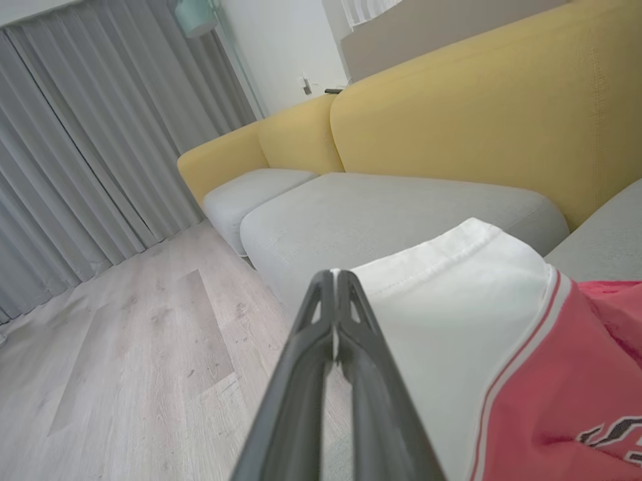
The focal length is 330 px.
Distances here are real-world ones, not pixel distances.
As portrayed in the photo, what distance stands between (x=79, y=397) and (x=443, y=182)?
161.5 cm

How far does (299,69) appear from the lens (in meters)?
2.106

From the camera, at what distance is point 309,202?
3.908 feet

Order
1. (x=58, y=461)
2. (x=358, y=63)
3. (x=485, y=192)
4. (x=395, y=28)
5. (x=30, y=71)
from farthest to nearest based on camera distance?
(x=30, y=71)
(x=358, y=63)
(x=395, y=28)
(x=58, y=461)
(x=485, y=192)

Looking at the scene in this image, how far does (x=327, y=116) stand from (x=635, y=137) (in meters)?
1.158

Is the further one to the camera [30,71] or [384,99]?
[30,71]

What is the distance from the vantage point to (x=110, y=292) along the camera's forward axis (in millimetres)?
2408

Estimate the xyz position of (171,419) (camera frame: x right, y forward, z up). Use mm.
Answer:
(-466, 1000, -561)

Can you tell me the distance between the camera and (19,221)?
9.006 feet

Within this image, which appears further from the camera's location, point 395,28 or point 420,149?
point 395,28

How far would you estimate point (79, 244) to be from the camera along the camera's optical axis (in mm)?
2967

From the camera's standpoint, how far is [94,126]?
2.855m

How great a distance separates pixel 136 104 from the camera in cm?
294.9

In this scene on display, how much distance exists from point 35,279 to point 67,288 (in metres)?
0.246

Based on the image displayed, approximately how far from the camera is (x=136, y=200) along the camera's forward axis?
3.096 m

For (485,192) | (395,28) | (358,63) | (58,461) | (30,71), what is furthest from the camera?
(30,71)

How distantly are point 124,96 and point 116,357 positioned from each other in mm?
2396

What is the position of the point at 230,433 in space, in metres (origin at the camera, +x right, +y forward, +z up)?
(-0.246, 0.867, -0.525)

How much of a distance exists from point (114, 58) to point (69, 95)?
18.83 inches

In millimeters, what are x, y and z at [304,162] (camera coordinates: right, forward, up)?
(-92, 1919, 454)

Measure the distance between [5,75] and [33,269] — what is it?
1.566 meters

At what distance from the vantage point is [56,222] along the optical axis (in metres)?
2.871

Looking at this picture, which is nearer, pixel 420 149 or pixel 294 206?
pixel 420 149
